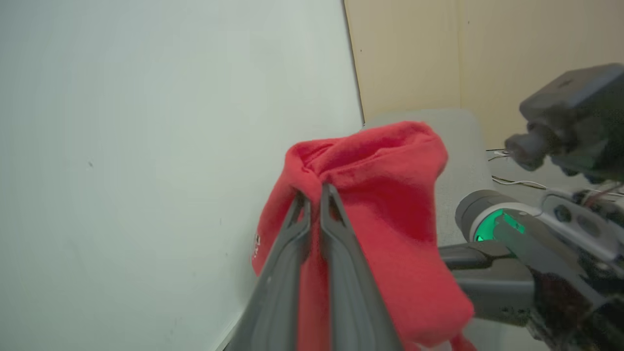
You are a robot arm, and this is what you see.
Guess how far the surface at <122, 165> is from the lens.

17.6in

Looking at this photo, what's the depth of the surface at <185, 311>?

21.6in

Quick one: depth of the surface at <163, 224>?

20.1in

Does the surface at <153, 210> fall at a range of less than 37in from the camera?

yes

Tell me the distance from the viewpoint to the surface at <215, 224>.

24.9in

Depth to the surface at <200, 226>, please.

23.3in

